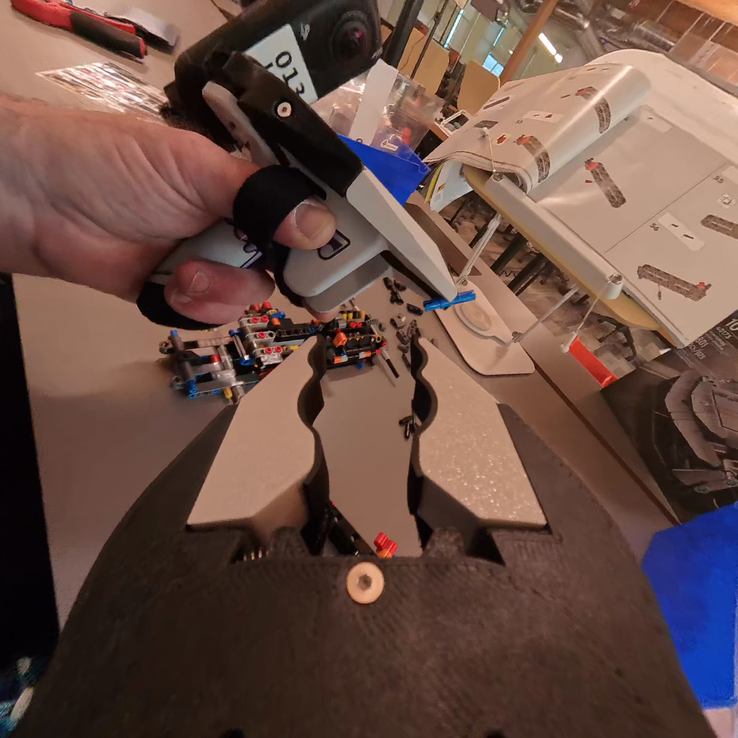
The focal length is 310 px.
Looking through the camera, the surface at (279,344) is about 273 millimeters away.
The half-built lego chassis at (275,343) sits 270 millimeters from the camera.
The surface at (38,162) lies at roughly 118 millimeters from the camera.
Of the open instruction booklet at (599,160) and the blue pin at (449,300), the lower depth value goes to the blue pin.
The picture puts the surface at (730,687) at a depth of 168 millimeters.
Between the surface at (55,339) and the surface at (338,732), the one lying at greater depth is the surface at (55,339).
